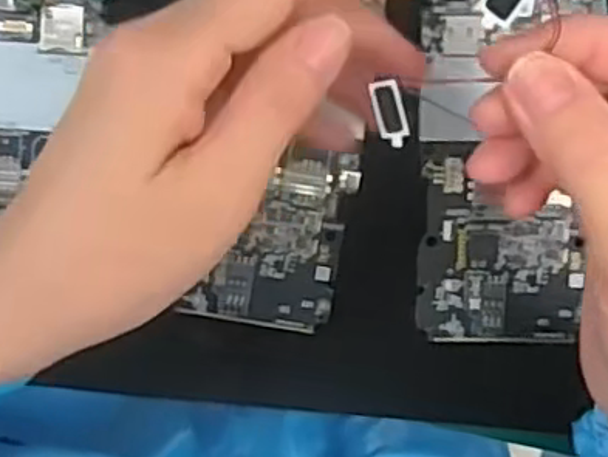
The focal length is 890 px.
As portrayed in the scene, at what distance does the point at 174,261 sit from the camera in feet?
0.78

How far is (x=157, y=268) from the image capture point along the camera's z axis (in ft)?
0.78

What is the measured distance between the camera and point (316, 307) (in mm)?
353

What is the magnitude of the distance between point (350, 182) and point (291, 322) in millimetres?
61

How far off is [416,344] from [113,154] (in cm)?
18.7

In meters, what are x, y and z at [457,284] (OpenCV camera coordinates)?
(0.059, 0.022, 0.352)

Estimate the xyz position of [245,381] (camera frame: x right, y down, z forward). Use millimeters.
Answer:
(-24, 63, 365)

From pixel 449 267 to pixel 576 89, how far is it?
13.5 centimetres

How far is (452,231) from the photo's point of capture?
34.9 centimetres

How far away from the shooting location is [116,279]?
0.23m

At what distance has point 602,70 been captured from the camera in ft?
0.76

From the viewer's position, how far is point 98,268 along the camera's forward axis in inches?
9.09

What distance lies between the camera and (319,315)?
13.92 inches

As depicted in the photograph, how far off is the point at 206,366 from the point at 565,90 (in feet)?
0.62

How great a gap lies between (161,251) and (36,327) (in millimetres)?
39

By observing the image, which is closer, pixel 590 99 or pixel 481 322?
pixel 590 99

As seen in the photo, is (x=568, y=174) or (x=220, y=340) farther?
(x=220, y=340)

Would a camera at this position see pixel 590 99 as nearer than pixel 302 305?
Yes

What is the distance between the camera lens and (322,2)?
24.6 cm

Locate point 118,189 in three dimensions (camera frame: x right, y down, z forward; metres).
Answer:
(-0.047, -0.010, 0.223)

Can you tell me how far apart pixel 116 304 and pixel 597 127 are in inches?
5.19
